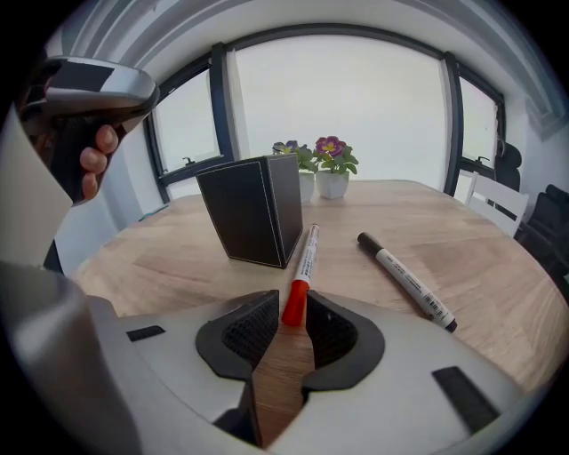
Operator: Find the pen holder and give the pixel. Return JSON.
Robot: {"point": [254, 210]}
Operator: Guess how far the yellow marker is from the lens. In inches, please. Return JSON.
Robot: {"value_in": null}
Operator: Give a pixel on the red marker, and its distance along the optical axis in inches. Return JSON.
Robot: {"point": [304, 266], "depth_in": 5.3}
